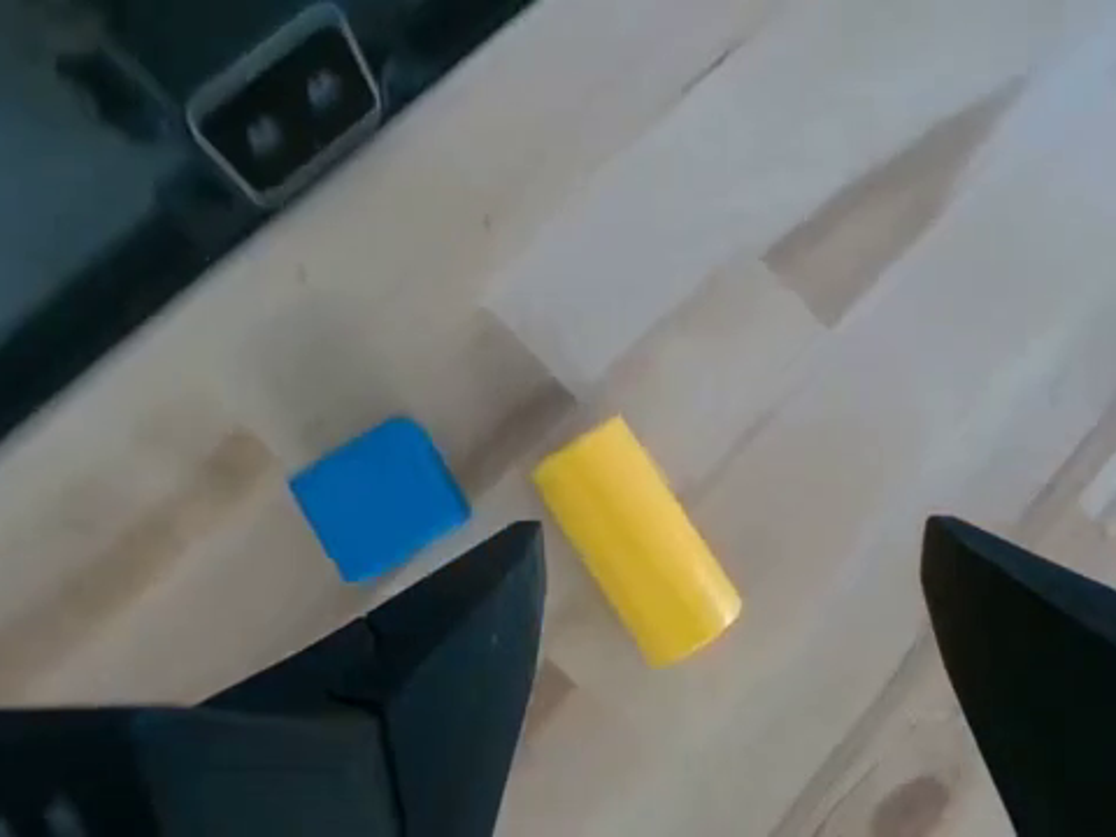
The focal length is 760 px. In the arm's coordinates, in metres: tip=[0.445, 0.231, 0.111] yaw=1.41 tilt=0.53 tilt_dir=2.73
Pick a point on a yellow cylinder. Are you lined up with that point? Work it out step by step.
Yellow cylinder: at (659, 573)
Going straight down, the gripper lands at: (664, 545)
Gap right in the image: about -0.001 m
Gap up in the image: about -0.006 m
Image right, in the arm's axes = (cos(yaw), sin(yaw)) = (cos(1.41), sin(1.41)) = (0.160, 0.987)
Image up, in the arm's axes = (-sin(yaw), cos(yaw)) = (-0.987, 0.160)
Move = gap right * image right + gap up * image up = -0.001 * (0.160, 0.987) + (-0.006) * (-0.987, 0.160) = (0.006, -0.002) m
Goal = tip + move = (0.445, 0.231) + (0.006, -0.002) = (0.451, 0.229) m
Length of the move = sqrt(0.006^2 + (-0.002)^2) = 0.006 m
Lined up (within 0.02 m)? 0.006 < 0.02, so yes
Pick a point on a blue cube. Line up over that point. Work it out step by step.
Blue cube: at (380, 496)
Going straight down, the gripper lands at: (664, 545)
Gap right in the image: about -0.069 m
Gap up in the image: about 0.011 m
Image right, in the arm's axes = (cos(yaw), sin(yaw)) = (cos(1.41), sin(1.41)) = (0.160, 0.987)
Image up, in the arm's axes = (-sin(yaw), cos(yaw)) = (-0.987, 0.160)
Move = gap right * image right + gap up * image up = -0.069 * (0.160, 0.987) + 0.011 * (-0.987, 0.160) = (-0.022, -0.066) m
Goal = tip + move = (0.445, 0.231) + (-0.022, -0.066) = (0.423, 0.165) m
Length of the move = sqrt((-0.022)^2 + (-0.066)^2) = 0.070 m
Lined up before the move (within 0.02 m)? 0.070 >= 0.02, so no
